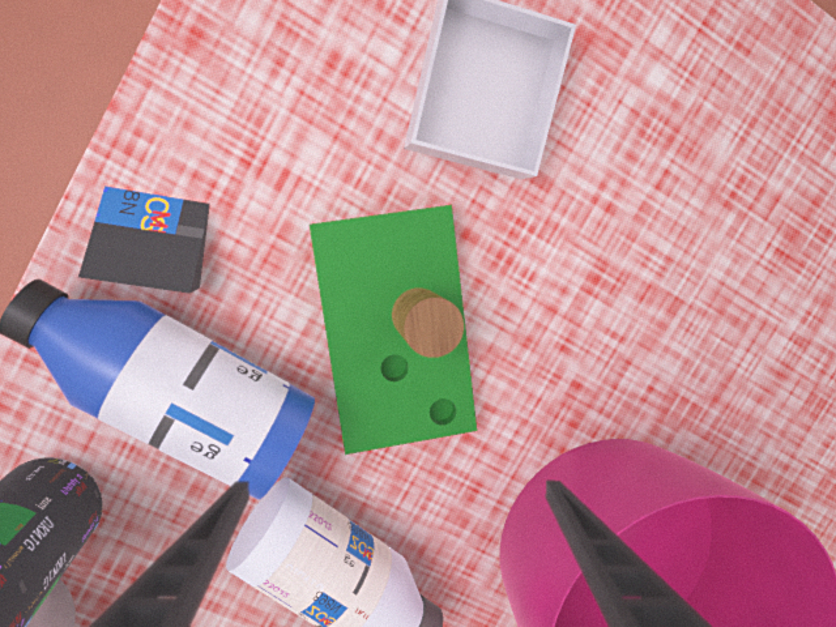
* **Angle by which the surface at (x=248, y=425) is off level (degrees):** 22 deg
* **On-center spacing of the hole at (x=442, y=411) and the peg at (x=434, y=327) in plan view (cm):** 5.7 cm
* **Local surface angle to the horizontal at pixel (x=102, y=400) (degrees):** 22 deg
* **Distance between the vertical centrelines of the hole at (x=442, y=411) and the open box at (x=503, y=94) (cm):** 17.3 cm
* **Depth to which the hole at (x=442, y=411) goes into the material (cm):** 0.8 cm
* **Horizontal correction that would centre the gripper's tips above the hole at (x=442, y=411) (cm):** 6.5 cm
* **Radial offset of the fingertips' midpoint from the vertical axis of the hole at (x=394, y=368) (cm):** 2.7 cm
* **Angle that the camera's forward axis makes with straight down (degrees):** 14 deg
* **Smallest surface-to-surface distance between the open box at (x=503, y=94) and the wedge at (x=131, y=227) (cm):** 10.5 cm
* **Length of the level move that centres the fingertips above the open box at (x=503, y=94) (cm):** 15.0 cm
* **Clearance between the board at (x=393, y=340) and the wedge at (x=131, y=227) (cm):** 5.2 cm
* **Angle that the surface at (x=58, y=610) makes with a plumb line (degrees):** 7 deg
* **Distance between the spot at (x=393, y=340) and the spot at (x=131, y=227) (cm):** 14.4 cm
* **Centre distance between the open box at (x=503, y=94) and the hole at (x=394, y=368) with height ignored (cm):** 15.3 cm
